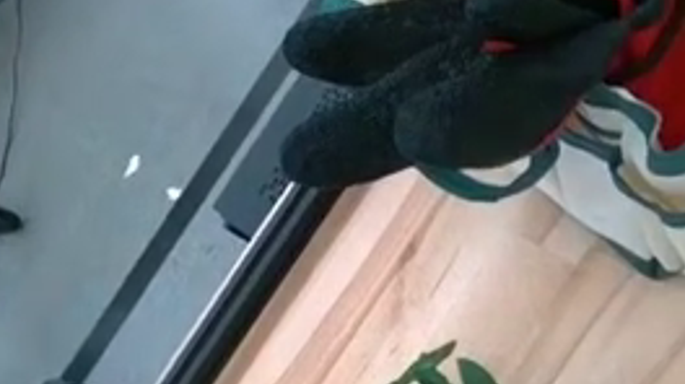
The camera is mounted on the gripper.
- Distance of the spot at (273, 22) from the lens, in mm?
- 1915 millimeters.
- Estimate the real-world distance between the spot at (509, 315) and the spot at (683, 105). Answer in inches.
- Around 6.6 inches.
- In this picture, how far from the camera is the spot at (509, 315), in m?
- Somewhere near 0.430 meters.
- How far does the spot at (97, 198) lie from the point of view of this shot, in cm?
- Looks like 199.4 centimeters.
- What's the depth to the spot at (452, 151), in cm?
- Depth: 25.7 centimeters.
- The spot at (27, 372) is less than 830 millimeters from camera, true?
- no
